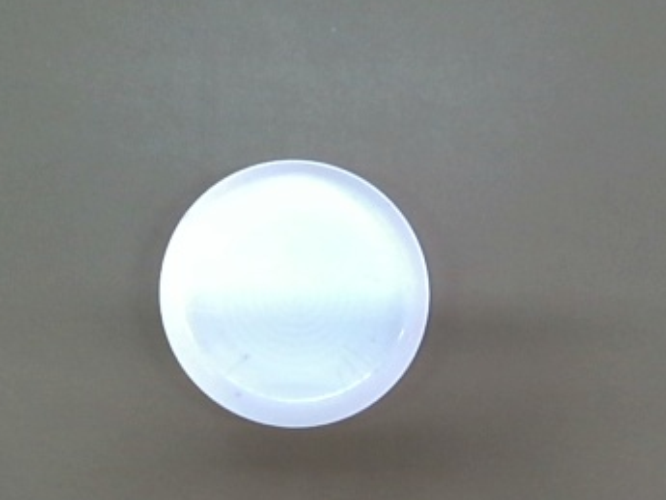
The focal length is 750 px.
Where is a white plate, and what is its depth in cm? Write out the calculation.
Position in the image: (294, 292)
Endpoints: (159, 294), (429, 294)
Size in pixels = 429 − 159 = 270 px
Physical size ≈ 18.3 cm
Distance = focal length × physical size / size in pixels = 750 × 18.3 / 270 = 50.8 cm
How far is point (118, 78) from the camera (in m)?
0.494
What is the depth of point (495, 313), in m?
0.530
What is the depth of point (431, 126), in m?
0.503
